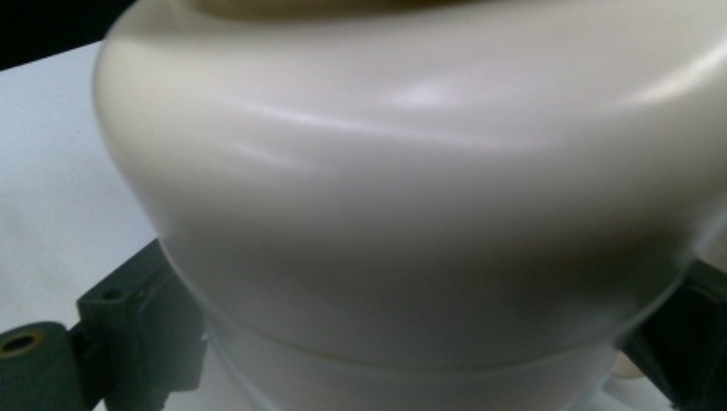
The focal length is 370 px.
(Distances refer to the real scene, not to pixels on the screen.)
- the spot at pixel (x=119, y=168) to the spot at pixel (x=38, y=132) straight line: 83 millimetres
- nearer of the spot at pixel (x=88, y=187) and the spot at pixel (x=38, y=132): the spot at pixel (x=88, y=187)
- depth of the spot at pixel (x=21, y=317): 145 millimetres
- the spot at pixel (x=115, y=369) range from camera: 61 millimetres
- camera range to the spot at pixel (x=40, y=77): 307 millimetres
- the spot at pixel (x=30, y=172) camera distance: 213 millimetres
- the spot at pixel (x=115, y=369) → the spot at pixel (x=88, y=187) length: 181 millimetres
